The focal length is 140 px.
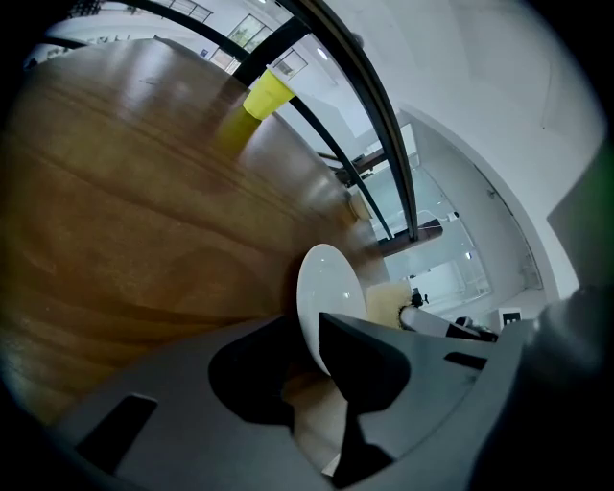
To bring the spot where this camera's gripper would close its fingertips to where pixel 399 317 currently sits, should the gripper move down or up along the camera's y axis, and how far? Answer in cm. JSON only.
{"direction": "down", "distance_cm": 2.5}

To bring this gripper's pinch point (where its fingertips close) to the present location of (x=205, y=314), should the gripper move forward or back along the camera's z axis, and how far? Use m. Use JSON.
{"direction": "back", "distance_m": 0.044}

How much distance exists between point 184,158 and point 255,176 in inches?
2.82

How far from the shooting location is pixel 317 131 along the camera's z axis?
0.418 meters

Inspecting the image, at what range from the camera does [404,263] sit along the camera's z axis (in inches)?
110.99

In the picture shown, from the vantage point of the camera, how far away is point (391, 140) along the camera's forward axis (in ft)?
1.413

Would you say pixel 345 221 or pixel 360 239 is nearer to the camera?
pixel 345 221

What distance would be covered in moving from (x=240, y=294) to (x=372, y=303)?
0.154 metres

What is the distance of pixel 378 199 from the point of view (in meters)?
3.551

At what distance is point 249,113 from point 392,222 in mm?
3726

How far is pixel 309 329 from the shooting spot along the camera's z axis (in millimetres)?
118

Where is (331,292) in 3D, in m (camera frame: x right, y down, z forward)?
(0.030, 0.058, 0.169)

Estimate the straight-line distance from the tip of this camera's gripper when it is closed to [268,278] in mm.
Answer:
46

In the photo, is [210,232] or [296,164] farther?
[296,164]

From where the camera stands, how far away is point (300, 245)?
160 millimetres

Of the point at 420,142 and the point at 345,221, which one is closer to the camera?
the point at 345,221

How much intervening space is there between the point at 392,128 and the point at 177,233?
2.092 ft

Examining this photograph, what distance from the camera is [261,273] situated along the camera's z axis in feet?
0.350

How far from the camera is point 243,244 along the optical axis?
0.103 meters

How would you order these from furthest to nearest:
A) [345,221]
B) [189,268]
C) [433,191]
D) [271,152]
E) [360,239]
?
[433,191]
[360,239]
[345,221]
[271,152]
[189,268]

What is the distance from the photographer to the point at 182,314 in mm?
57

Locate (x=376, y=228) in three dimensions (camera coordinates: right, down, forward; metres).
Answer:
(1.607, -0.356, 3.133)

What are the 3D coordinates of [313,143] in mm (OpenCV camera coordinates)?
(95, -1415, 1795)

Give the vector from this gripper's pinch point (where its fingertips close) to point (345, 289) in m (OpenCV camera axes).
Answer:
(0.048, 0.011, 0.087)

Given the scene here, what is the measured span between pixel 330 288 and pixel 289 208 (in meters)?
0.108

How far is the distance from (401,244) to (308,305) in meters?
1.496

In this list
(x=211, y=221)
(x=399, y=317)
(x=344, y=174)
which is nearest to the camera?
(x=211, y=221)
